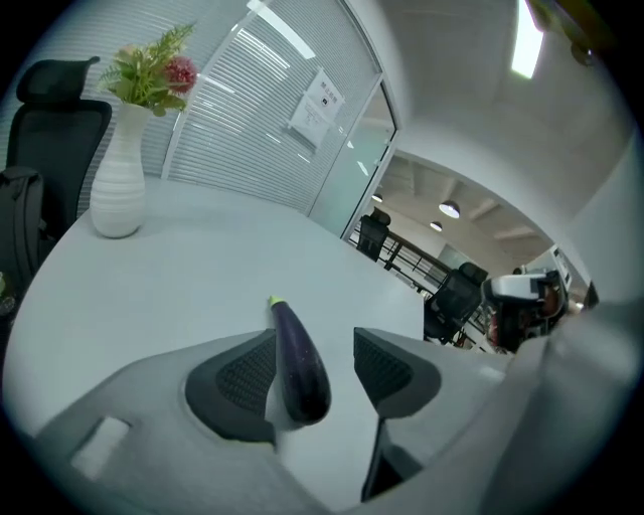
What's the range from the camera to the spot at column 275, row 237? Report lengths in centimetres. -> Roughly 45.6 cm from the viewpoint.
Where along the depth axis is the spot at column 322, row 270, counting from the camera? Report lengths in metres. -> Depth: 0.406 m.
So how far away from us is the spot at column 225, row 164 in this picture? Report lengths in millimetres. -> 658 mm or so.
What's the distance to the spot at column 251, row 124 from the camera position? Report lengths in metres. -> Depth: 0.619 m.
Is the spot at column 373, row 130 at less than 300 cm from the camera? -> yes
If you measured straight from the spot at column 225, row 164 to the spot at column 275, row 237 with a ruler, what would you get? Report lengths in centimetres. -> 59.6 cm or so.
